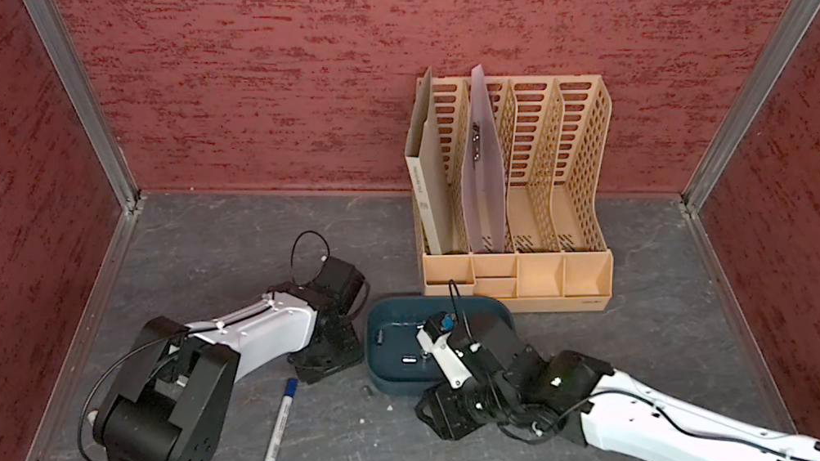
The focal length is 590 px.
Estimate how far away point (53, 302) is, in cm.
100.9
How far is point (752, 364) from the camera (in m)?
1.03
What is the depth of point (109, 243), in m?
1.20
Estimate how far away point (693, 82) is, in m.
1.07
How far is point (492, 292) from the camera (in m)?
1.04
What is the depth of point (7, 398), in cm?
88.7
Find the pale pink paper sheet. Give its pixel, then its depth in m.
(482, 205), 1.212 m
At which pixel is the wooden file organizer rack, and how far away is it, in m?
(557, 257), 1.032 m
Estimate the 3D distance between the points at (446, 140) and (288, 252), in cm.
36.8
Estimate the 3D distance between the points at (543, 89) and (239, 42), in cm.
53.5
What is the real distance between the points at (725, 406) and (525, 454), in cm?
34.0
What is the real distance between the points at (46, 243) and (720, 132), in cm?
123.4
